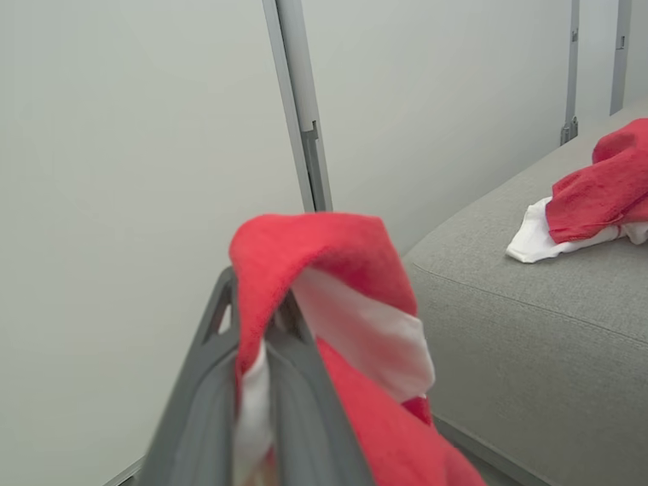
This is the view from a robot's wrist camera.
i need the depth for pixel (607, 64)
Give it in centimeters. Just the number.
148.9
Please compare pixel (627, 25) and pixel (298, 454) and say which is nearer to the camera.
pixel (298, 454)
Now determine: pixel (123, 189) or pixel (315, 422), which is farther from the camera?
pixel (123, 189)
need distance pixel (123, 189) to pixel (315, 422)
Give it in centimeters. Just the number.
59.3
